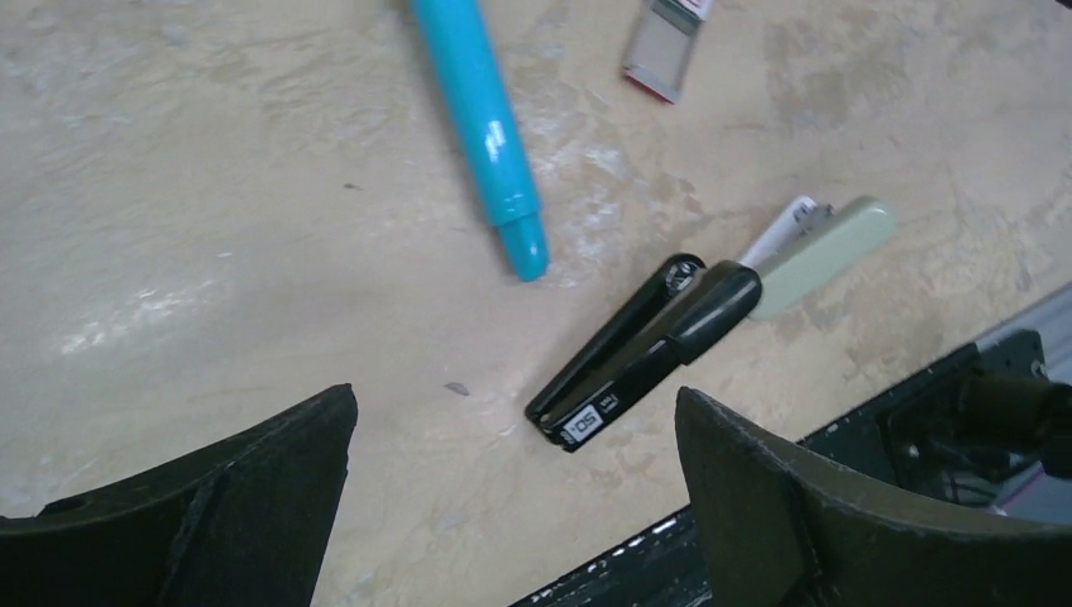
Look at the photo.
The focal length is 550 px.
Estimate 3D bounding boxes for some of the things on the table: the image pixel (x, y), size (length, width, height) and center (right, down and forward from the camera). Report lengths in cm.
- black stapler: [685, 306], [25.2, 5.4, 7.3], [10.6, -0.1, 32.7] cm

